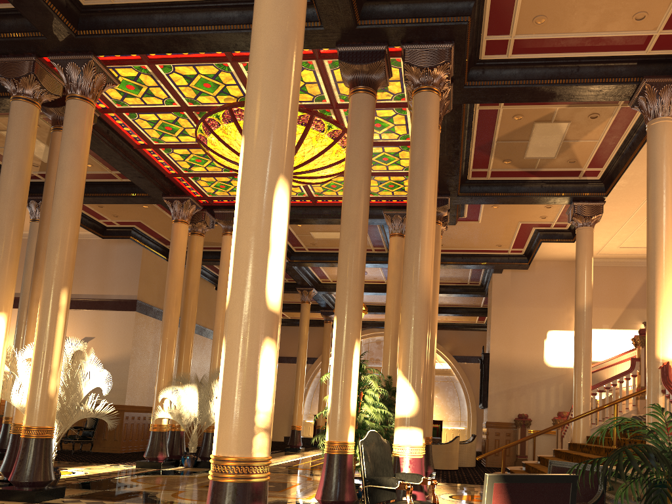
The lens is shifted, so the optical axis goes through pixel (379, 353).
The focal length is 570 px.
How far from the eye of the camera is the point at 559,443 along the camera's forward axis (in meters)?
13.1

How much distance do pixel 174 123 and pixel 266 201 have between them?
7650mm

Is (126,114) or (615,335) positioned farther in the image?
(615,335)

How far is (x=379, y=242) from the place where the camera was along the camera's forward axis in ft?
52.8

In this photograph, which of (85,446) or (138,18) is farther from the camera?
(85,446)

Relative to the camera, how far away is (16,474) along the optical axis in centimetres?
708

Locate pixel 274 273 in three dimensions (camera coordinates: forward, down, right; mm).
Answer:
(3576, -504, -673)

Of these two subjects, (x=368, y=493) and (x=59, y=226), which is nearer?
(x=368, y=493)

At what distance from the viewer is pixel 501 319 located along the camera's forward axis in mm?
17464

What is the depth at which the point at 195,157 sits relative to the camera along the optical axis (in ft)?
36.8

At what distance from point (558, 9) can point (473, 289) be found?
45.3 ft

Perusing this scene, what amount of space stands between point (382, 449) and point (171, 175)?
30.6 ft

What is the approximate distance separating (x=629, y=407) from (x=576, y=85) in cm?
644

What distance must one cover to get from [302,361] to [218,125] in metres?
11.6

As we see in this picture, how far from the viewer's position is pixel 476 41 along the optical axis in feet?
24.4

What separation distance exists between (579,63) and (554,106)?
1.13m

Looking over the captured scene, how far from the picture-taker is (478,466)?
1712cm

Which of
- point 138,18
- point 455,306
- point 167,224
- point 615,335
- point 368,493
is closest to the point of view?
point 368,493

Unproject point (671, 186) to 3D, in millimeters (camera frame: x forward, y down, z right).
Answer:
(7540, -2215, 3811)

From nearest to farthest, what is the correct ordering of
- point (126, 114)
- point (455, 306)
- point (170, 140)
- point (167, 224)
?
point (126, 114), point (170, 140), point (167, 224), point (455, 306)

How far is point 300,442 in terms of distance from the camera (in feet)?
66.1

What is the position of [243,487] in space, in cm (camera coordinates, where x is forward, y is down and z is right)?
(337, 79, -80)

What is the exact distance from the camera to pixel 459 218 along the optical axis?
45.9 feet
